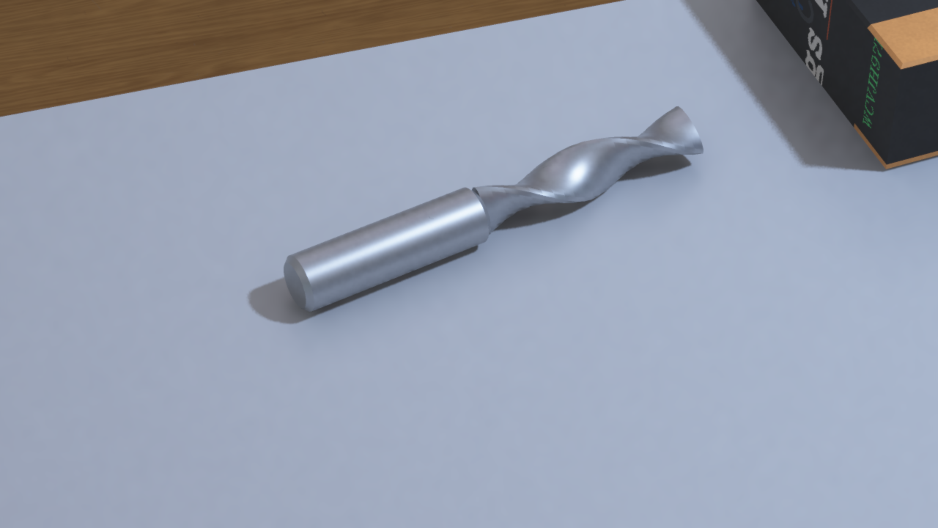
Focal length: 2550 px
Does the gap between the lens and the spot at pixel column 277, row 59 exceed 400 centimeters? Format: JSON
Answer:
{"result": false}
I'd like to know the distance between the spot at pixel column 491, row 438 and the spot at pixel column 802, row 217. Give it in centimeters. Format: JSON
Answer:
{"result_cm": 9.5}
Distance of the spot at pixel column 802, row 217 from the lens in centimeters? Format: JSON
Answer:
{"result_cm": 56.1}
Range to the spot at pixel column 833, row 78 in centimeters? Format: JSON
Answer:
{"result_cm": 58.6}
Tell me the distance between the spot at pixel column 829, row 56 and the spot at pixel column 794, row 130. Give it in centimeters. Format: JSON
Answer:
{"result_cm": 1.9}
